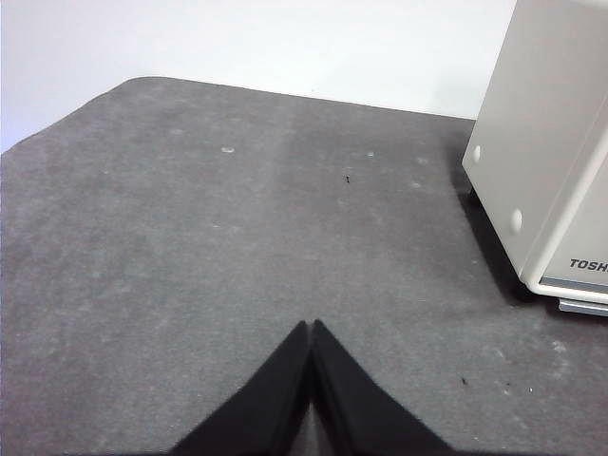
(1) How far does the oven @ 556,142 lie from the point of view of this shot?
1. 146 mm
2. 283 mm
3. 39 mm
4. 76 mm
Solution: 2
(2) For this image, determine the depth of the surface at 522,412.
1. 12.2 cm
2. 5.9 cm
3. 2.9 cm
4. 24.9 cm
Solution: 4
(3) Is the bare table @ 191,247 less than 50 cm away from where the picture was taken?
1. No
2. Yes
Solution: 2
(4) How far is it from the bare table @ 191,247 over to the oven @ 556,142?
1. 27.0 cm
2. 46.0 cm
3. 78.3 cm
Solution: 1
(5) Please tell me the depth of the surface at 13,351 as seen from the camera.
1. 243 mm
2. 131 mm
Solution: 1
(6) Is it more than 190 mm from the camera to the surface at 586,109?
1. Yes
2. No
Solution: 1
